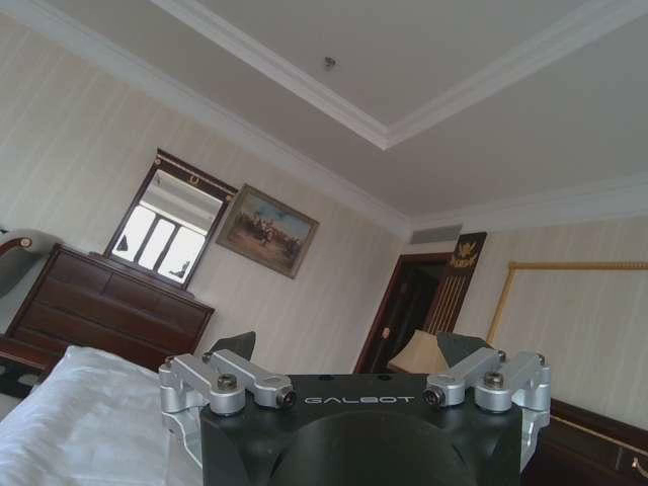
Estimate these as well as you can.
Query: Give the depth of the spot at (252, 313) relative to the camera.
Result: 3.62 m.
Query: Give the depth of the spot at (211, 254) relative to the camera.
Result: 3.50 m.
Query: Give the depth of the spot at (302, 65) relative to the camera.
Result: 2.68 m.
Query: Give the depth of the spot at (388, 76) relative to the camera.
Result: 2.47 m.
